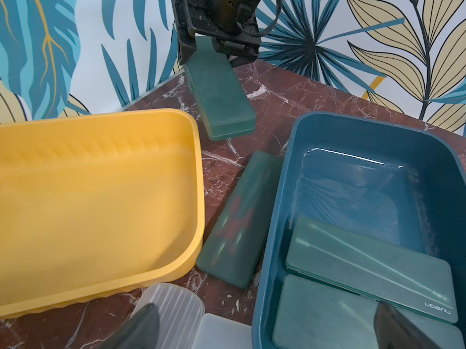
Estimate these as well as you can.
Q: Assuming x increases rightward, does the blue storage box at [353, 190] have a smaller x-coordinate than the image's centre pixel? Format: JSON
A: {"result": "no"}
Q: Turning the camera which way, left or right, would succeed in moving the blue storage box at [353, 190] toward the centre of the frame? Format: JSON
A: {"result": "right"}
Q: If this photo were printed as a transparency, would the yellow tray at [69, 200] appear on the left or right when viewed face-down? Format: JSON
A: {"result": "right"}
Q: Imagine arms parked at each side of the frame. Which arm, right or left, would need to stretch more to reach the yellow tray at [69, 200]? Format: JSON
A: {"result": "right"}
